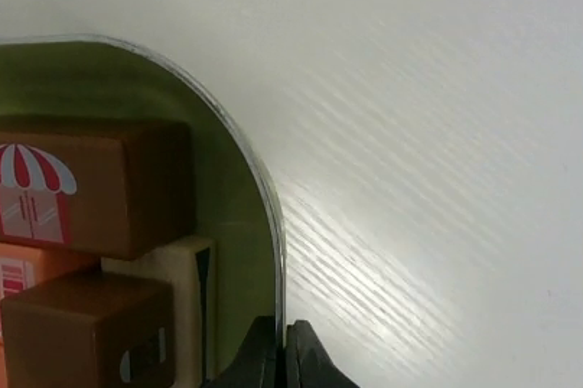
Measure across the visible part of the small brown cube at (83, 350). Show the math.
Real size ≈ 4.0 cm
Endpoints: (6, 354), (173, 346)
Size in pixels = √((173 - 6)² + (354 - 346)²) = 167 px
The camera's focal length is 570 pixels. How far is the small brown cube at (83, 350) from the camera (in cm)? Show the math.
Distance from the camera = focal length × real size / size in pixels = 570 × 4.0 / 167 = 13.7 cm
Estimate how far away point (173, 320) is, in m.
0.151
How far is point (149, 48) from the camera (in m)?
0.194
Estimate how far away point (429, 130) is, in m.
0.210
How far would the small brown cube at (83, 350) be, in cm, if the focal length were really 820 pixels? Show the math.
Distance from the camera = focal length × real size / size in pixels = 820 × 4.0 / 167 = 19.6 cm
